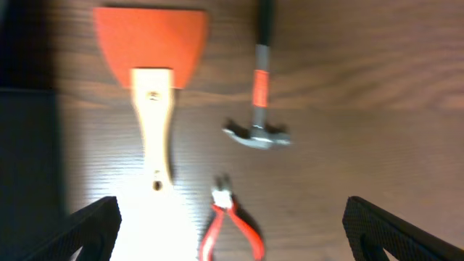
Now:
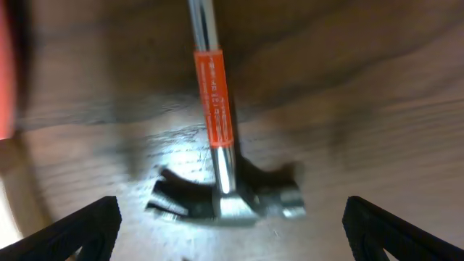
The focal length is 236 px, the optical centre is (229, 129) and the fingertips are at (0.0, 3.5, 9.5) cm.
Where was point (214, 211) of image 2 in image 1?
[249, 136]
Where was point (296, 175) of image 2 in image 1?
[287, 130]
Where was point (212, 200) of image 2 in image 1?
[250, 133]
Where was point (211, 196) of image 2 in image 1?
[248, 133]
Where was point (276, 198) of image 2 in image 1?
[279, 136]
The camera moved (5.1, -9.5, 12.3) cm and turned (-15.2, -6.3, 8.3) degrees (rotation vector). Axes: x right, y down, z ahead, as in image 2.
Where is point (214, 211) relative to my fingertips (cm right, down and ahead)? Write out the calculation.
Match in image 1: (249, 136)
Lens distortion: small
With the camera's turn undone = (249, 136) rotated by (15.2, 6.3, -8.3) degrees = (273, 67)
Disparity in y = 67 - 211 = -144 px
Pixels from centre = 67 - 129 = -62 px
Depth = (focal length * move down - pixels from centre * move ahead) / disparity = (236 * (-9.5) - (-62) * 12.3) / (-144) = (-2242 - (-762.6)) / (-144) = -1479.4 / (-144) = 10.3 cm
Right of the camera = (x - centre x) * depth / focal length = (214 - 229) * 10.3 / 236 = -0.7 cm
Down from the camera = (y - centre y) * depth / focal length = (211 - 129) * 10.3 / 236 = 3.6 cm
Offset = (right, down, depth) - fingertips = (-0.7, 3.6, 10.3) - (0.0, 3.5, 9.5) = (-0.7, 0.1, 0.8) cm
Would the fingertips close on that exact spot? maybe
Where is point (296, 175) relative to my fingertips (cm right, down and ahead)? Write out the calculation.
Match in image 1: (287, 130)
Lens distortion: small
With the camera's turn undone = (287, 130) rotated by (15.2, 6.3, -8.3) degrees = (313, 54)
Disparity in y = 54 - 175 = -121 px
Pixels from centre = 54 - 129 = -75 px
Depth = (focal length * move down - pixels from centre * move ahead) / disparity = (236 * (-9.5) - (-75) * 12.3) / (-121) = (-2242 - (-922.5)) / (-121) = -1319.5 / (-121) = 10.9 cm
Right of the camera = (x - centre x) * depth / focal length = (296 - 229) * 10.9 / 236 = 3.1 cm
Down from the camera = (y - centre y) * depth / focal length = (175 - 129) * 10.9 / 236 = 2.1 cm
Offset = (right, down, depth) - fingertips = (3.1, 2.1, 10.9) - (0.0, 3.5, 9.5) = (3.1, -1.4, 1.4) cm
Would the fingertips close on that exact spot? no
